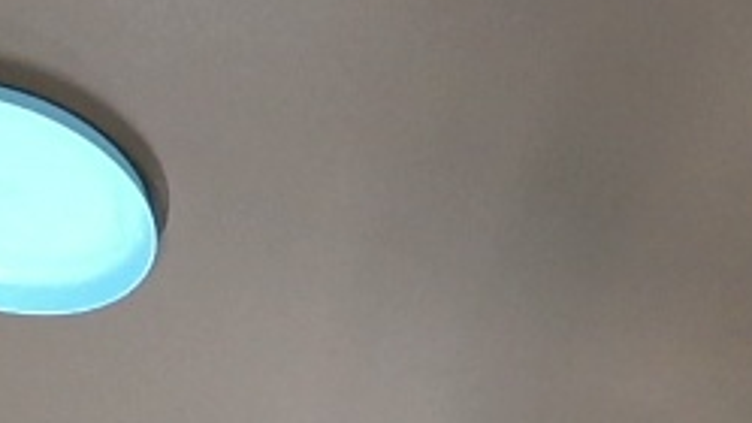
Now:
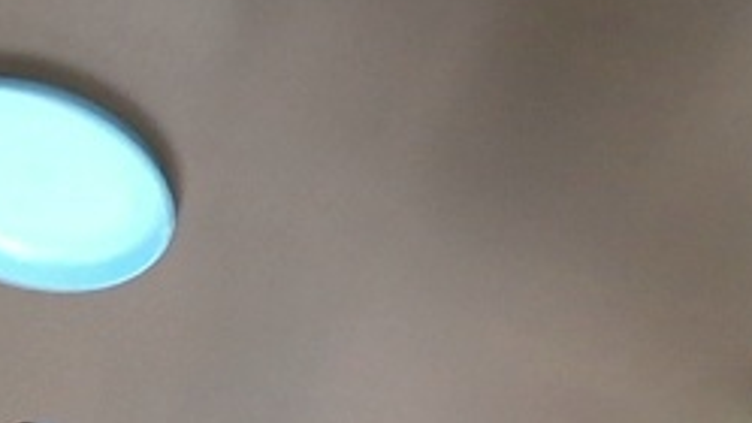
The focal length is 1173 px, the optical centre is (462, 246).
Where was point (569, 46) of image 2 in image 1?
[600, 20]
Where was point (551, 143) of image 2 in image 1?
[582, 133]
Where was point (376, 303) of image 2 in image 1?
[391, 319]
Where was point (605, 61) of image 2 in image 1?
[643, 36]
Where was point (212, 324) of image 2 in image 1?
[211, 347]
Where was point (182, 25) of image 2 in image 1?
[152, 12]
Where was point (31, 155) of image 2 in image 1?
out of view
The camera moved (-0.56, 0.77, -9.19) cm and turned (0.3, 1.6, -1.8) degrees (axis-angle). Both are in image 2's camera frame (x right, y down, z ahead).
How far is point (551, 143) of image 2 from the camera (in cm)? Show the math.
Match in image 1: (582, 133)
Lens distortion: small
Without the rotation = (582, 133) rotated by (-0.3, -1.6, 1.8) degrees = (552, 143)
Shift in x = 552 - 551 = 1 px, too small to triangulate
Estimated depth ≈ 71.9 cm
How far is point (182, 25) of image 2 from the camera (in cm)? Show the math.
Match in image 1: (152, 12)
Lens distortion: small
Without the rotation = (152, 12) rotated by (-0.3, -1.6, 1.8) degrees = (125, 6)
Shift in x = 125 - 182 = -57 px
Pixels from centre = 125 - 462 = -337 px
Depth = (focal length × move right - pixels from centre × move ahead) / shift = (1173 × (-0.56) - (-337) × (-9.19)) / (-57) = (-656.88 - 3097.03) / (-57) = -3753.91 / (-57) = 65.9 cm
